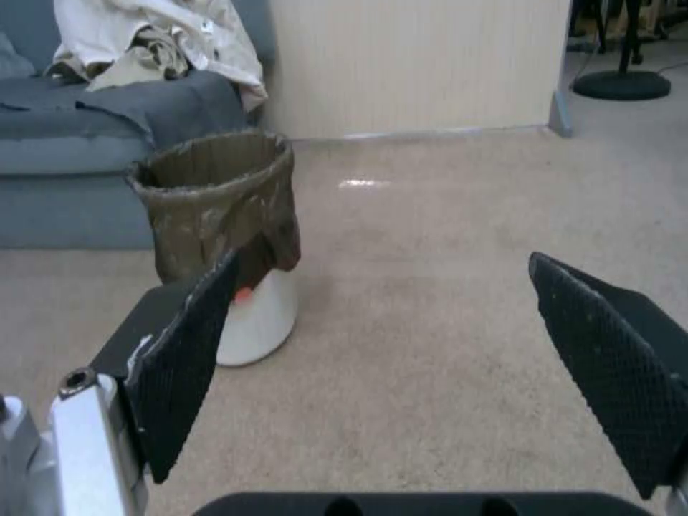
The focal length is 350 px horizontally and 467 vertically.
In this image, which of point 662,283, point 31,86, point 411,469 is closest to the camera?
point 411,469

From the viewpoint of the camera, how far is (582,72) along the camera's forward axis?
6.398 feet

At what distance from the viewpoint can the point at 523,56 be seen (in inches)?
50.42

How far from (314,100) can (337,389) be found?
3.675 ft

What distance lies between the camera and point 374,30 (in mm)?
1314

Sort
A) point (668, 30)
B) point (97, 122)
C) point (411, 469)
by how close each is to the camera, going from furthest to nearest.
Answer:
point (668, 30) > point (97, 122) > point (411, 469)

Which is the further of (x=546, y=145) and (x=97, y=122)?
(x=546, y=145)

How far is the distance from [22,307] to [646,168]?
164.3cm

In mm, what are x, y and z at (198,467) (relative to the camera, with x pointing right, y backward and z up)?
(-188, -453, -200)

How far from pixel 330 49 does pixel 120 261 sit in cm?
93.4

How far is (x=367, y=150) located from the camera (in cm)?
133.6

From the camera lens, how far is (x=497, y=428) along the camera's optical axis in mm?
455

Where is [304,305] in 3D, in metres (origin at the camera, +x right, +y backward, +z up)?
(-0.077, -0.692, -0.064)

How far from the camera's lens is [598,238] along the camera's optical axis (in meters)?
0.763

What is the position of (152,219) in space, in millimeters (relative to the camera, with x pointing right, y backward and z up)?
(-269, -491, 45)

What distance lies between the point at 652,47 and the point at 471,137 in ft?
6.955

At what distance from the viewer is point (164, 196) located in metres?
0.452

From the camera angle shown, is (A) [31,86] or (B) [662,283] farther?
(A) [31,86]

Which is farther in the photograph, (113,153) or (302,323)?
(113,153)

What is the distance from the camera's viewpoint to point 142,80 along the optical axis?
96.6cm

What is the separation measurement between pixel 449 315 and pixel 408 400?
0.590ft

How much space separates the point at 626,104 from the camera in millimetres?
1488

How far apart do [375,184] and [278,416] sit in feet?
2.337
